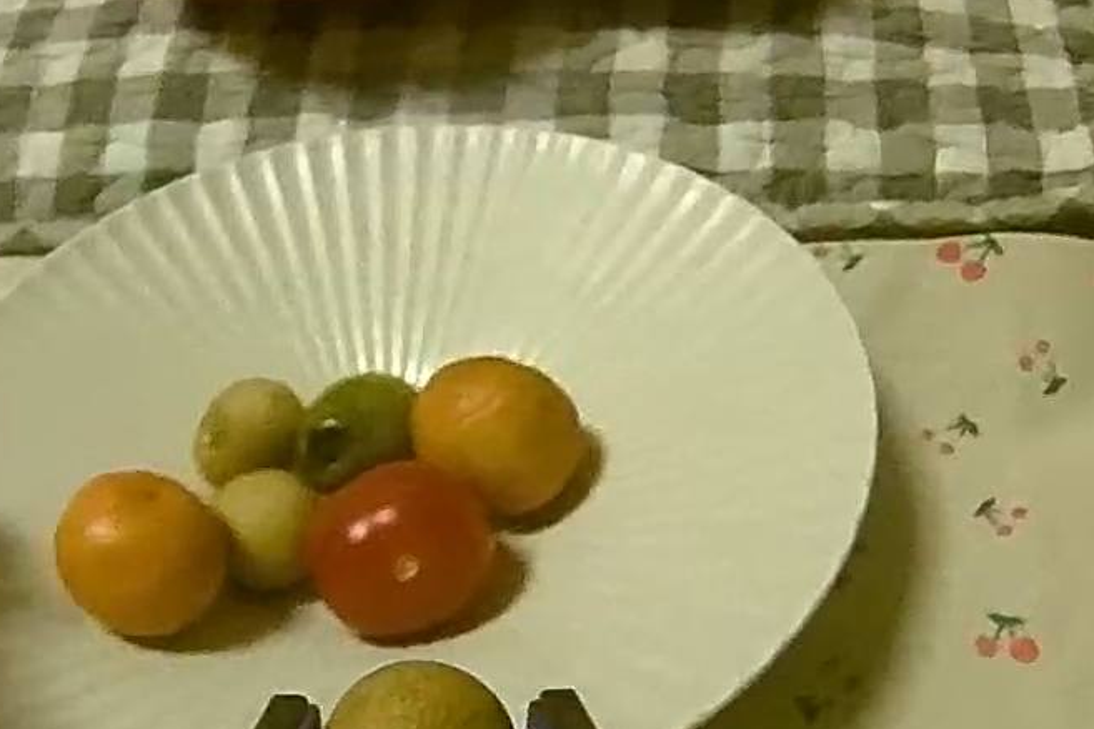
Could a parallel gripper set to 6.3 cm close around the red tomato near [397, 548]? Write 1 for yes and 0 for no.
1
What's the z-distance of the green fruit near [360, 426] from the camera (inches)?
Roughly 10.5 in from the viewpoint.
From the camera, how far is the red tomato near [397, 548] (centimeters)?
The depth is 23.6 cm.
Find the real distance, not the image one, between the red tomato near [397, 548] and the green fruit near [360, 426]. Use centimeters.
My estimate is 3.8 cm.
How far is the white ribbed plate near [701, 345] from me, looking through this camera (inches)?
Its depth is about 10.8 in.
